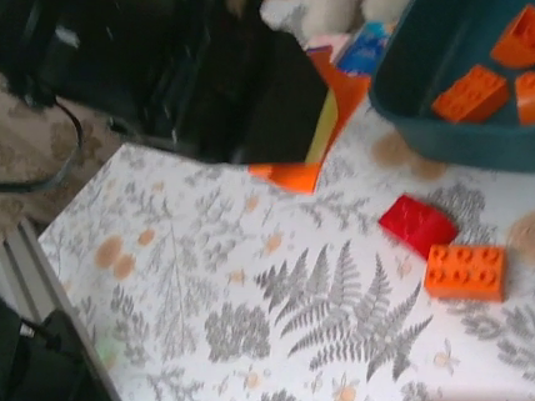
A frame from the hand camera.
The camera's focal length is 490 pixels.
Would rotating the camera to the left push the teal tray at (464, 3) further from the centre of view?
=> Yes
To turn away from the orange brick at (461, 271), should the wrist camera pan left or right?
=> Left
